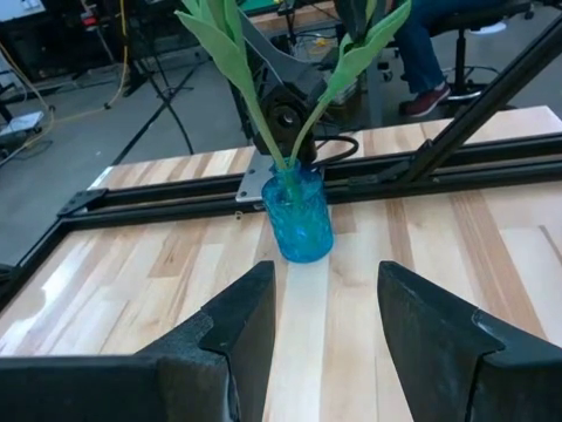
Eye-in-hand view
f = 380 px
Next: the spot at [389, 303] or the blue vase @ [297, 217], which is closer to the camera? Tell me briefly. The spot at [389, 303] sits closer.
